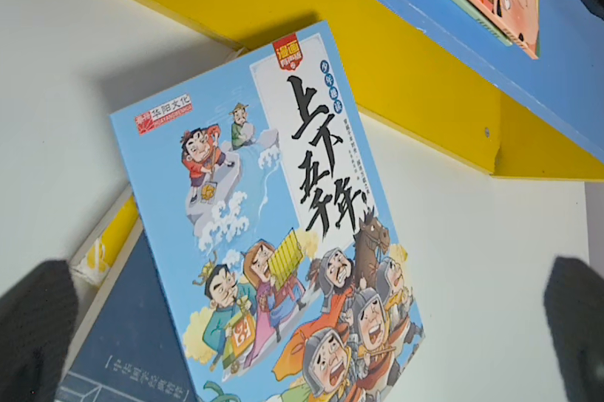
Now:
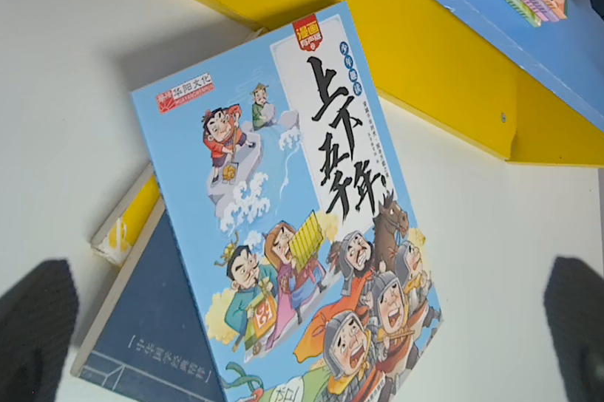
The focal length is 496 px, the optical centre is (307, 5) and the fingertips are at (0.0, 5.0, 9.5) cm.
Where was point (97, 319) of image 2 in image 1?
[74, 340]
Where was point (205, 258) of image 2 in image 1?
[183, 277]
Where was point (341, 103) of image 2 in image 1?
[321, 121]
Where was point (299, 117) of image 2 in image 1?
[278, 136]
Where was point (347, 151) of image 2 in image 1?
[327, 168]
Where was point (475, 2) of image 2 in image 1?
[450, 27]
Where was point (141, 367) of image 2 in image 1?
[118, 387]
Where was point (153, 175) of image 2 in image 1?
[132, 196]
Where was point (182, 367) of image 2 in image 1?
[160, 387]
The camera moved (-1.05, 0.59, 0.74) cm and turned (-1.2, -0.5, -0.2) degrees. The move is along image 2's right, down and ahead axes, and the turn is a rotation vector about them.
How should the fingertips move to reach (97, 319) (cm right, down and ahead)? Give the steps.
Same point in image 1: (74, 340)
Lens distortion: small
Without the rotation = (74, 340) rotated by (1.2, 0.5, 0.2) degrees = (81, 323)
Parallax in x = 81 − 97 = -16 px
Pixels from centre = 81 − 307 = -226 px
Depth = (focal length × move right − pixels from centre × move ahead) / parallax = (496 × (-1.05) − (-226) × 0.74) / (-16) = (-520.8 − (-167.24)) / (-16) = -353.56 / (-16) = 22.1 cm
Right of the camera ≈ -9.4 cm
Down from the camera ≈ 13.2 cm
From the fingertips = (right, down, depth) − fingertips = (-9.4, 13.2, 22.1) − (0.0, 5.0, 9.5) = (-9.4, 8.2, 12.6) cm
Between the fingers? no
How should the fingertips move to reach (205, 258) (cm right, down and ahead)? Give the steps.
Same point in image 1: (183, 277)
Lens distortion: small
Without the rotation = (183, 277) rotated by (1.2, 0.5, 0.2) degrees = (188, 263)
Parallax in x = 188 − 205 = -17 px
Pixels from centre = 188 − 307 = -119 px
Depth = (focal length × move right − pixels from centre × move ahead) / parallax = (496 × (-1.05) − (-119) × 0.74) / (-17) = (-520.8 − (-88.06)) / (-17) = -432.74 / (-17) = 25.5 cm
Right of the camera ≈ -5.3 cm
Down from the camera ≈ 12.2 cm
From the fingertips = (right, down, depth) − fingertips = (-5.3, 12.2, 25.5) − (0.0, 5.0, 9.5) = (-5.3, 7.2, 16.0) cm
Between the fingers? no
